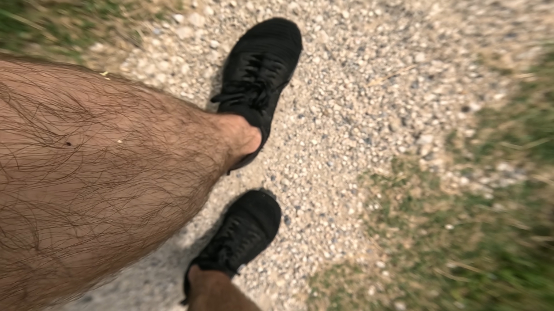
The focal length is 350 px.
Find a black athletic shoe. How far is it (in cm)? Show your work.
Location: (259, 75)
Endpoints: (229, 170), (279, 18)
Size in pixels = √((279 − 229)² + (170 − 18)²) = 160 px
True size ≈ 28.0 cm
Distance from the camera = focal length × true size / size in pixels = 350 × 28.0 / 160 = 61.2 cm
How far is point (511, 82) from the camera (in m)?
0.558
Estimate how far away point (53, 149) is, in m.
0.369
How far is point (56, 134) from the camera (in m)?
0.374
